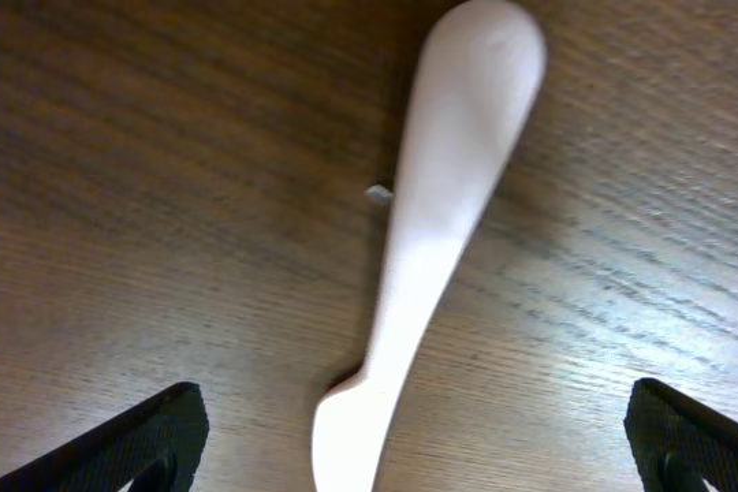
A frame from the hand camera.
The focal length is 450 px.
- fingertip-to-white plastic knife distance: 2.8 inches
